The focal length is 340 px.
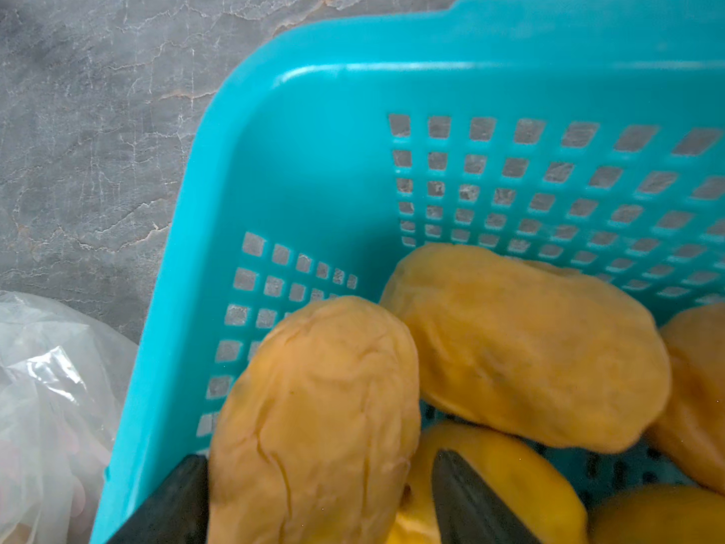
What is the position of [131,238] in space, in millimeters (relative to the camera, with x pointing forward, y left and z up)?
(223, 167, 23)

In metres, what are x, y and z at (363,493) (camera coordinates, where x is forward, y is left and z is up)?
(0.078, 0.000, -0.048)

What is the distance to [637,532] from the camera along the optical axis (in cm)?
9.9

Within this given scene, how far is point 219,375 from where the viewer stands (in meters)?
0.096

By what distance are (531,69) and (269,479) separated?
9.8cm

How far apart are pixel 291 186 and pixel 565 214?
0.283 ft

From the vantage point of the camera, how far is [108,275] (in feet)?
0.734

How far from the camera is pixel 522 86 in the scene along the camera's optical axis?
77mm

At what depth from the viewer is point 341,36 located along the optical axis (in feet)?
0.273

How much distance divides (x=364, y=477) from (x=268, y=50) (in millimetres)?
104

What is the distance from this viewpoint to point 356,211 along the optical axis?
0.445 ft

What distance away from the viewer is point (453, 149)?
10.0cm

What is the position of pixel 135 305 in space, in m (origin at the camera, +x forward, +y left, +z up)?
(0.215, 0.159, -0.022)

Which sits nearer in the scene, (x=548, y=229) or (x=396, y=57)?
(x=396, y=57)

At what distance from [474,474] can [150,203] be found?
0.244 meters

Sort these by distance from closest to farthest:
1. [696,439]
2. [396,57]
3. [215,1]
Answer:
[396,57]
[696,439]
[215,1]

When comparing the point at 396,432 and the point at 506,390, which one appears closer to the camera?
the point at 396,432

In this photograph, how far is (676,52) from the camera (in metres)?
0.067

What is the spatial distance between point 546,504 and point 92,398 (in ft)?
0.684

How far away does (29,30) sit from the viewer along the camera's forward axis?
28.6 cm

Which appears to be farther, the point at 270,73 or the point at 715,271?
the point at 715,271

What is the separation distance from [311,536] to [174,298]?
0.207ft

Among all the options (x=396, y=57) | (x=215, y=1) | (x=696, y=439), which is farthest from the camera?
(x=215, y=1)
